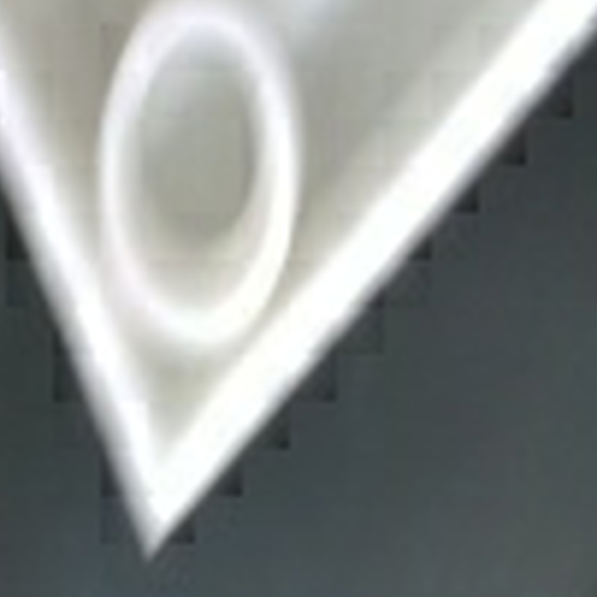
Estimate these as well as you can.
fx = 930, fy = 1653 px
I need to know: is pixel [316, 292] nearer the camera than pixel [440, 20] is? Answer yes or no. yes
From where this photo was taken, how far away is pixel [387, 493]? around 19.2 centimeters
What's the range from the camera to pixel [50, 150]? around 15.0 centimeters
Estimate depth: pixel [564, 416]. around 19.5 centimeters
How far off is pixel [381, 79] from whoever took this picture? around 17.6 centimeters
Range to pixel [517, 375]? around 19.3 centimeters
